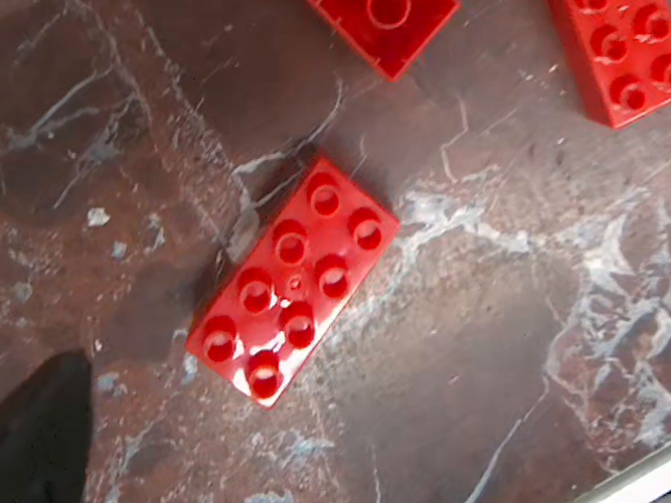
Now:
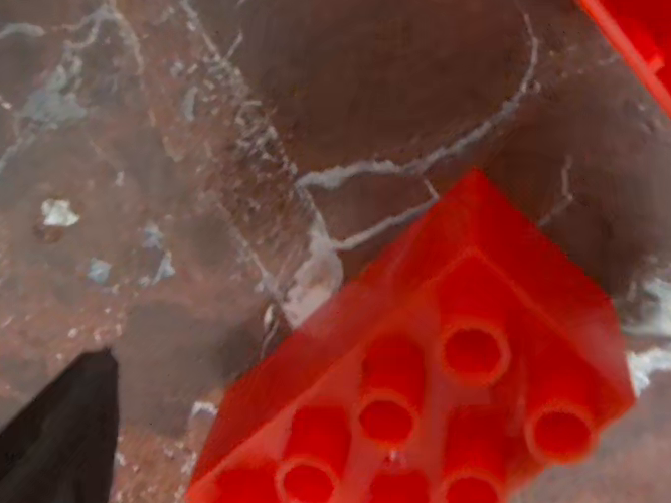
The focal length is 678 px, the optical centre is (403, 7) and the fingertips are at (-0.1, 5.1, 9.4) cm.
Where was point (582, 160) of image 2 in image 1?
[368, 136]
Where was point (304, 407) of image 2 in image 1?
[248, 268]
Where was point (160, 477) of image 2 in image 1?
[150, 396]
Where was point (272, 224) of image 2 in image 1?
[220, 199]
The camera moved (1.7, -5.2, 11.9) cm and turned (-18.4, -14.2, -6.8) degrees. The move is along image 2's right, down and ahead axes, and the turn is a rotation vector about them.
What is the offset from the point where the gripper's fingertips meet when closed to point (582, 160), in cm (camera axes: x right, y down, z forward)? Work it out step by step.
In image 1: (368, 136)
Lens distortion: small
With the camera's turn undone = (368, 136) rotated by (18.4, 14.2, 6.8) degrees = (536, -79)
Disparity in y = -79 - 160 = -239 px
Pixels from centre = -79 - 7 = -86 px
Depth = (focal length * move down - pixels from centre * move ahead) / disparity = (678 * (-5.2) - (-86) * 11.9) / (-239) = (-3525.6 - (-1023.4)) / (-239) = -2502.2 / (-239) = 10.5 cm
Right of the camera: about 2.8 cm
Down from the camera: about 2.2 cm
From the fingertips = (right, down, depth) - fingertips = (2.8, 2.2, 10.5) - (-0.1, 5.1, 9.4) = (2.9, -2.9, 1.1) cm
Would the fingertips close on that exact spot? no
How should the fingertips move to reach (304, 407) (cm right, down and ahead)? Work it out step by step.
In image 1: (248, 268)
Lens distortion: small
With the camera's turn undone = (248, 268) rotated by (18.4, 14.2, 6.8) degrees = (409, 26)
Disparity in y = 26 - 407 = -381 px
Pixels from centre = 26 - 7 = 19 px
Depth = (focal length * move down - pixels from centre * move ahead) / disparity = (678 * (-5.2) - 19 * 11.9) / (-381) = (-3525.6 - 226.1) / (-381) = -3751.7 / (-381) = 9.8 cm
Right of the camera: about -1.4 cm
Down from the camera: about 5.5 cm
From the fingertips = (right, down, depth) - fingertips = (-1.4, 5.5, 9.8) - (-0.1, 5.1, 9.4) = (-1.3, 0.4, 0.4) cm
Would the fingertips close on that exact spot? yes
